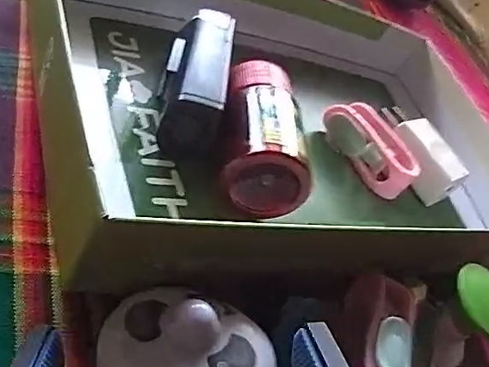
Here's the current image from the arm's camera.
Prompt: depth from camera for the green round disc at x=485, y=303
Tell me briefly.
Response: Roughly 173 millimetres.

Prompt: The pink plastic clip at x=356, y=128 — how long is it? Tell me briefly.
Response: It's 51 millimetres long.

Prompt: From the camera, how far is the pink plastic clip at x=356, y=128? Tell me briefly.
Response: 230 millimetres.

